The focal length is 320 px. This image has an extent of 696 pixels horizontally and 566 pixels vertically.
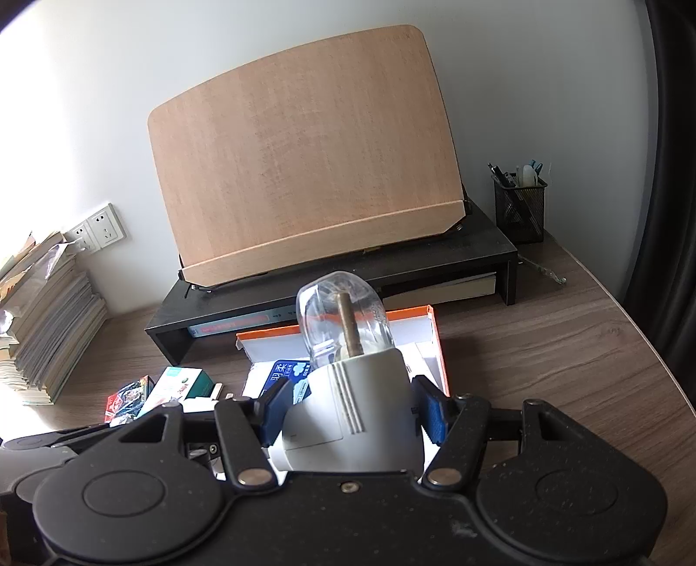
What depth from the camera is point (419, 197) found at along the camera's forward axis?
365mm

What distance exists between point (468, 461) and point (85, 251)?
805mm

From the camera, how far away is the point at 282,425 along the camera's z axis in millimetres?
111

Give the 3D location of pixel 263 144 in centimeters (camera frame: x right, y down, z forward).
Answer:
(-10.5, -19.5, 35.2)

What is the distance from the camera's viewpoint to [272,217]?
38.6 centimetres

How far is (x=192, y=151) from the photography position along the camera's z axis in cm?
35.6

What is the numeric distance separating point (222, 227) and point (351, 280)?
32.9 centimetres

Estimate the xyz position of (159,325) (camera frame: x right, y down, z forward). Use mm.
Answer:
(-258, 27, 387)

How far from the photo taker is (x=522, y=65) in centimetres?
35.6

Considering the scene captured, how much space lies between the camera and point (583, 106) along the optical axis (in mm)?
379

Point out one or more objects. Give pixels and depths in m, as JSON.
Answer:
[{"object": "plug-in vaporizer", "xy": [348, 392], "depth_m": 0.102}]

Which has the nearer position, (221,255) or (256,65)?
(256,65)

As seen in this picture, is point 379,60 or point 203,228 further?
point 203,228

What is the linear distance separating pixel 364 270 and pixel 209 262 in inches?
8.07

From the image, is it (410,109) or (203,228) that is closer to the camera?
(410,109)

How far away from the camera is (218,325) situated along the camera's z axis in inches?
17.91

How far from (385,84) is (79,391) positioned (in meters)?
0.706

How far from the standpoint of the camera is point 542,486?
0.156ft
